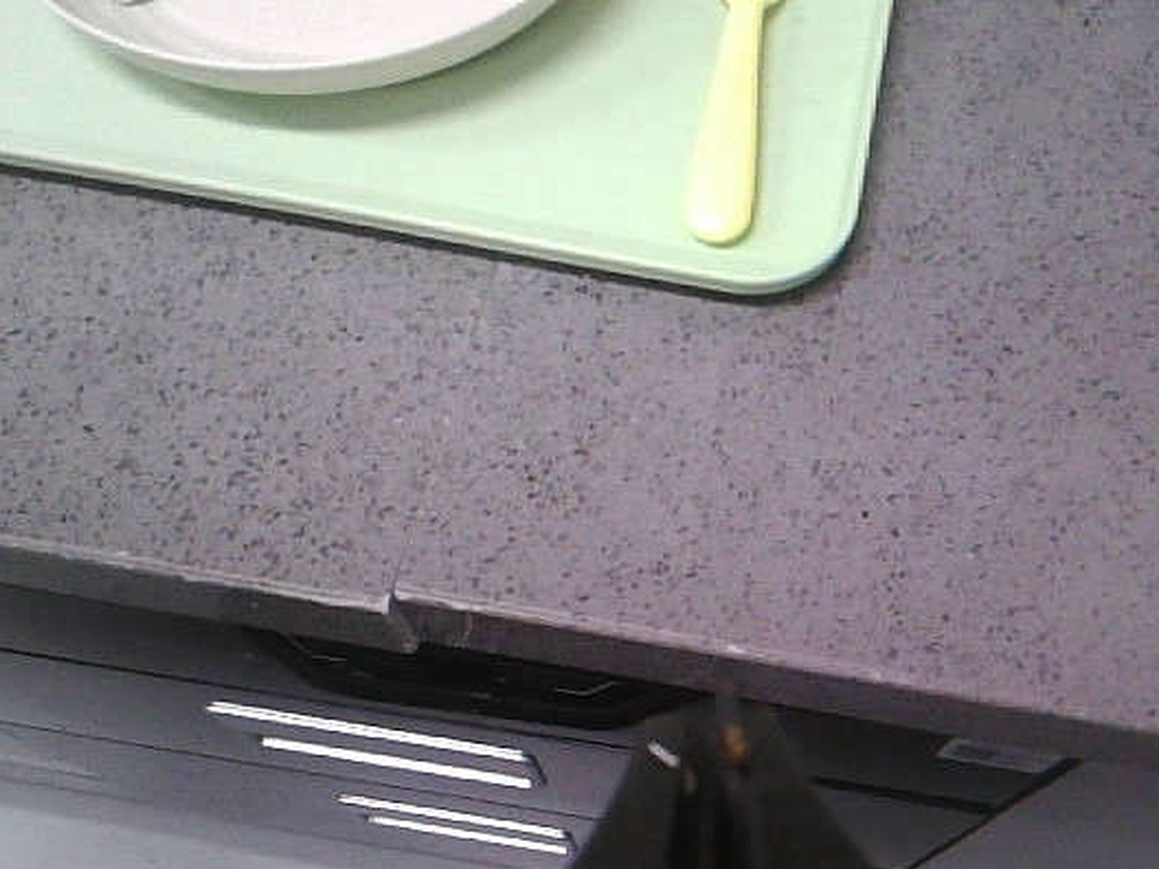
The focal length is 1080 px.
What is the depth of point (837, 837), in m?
0.09
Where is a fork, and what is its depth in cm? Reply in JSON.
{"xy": [732, 132], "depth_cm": 37.0}
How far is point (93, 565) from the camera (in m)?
0.31
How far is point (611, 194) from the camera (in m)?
0.36
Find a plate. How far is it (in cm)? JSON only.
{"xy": [279, 44], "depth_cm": 38.3}
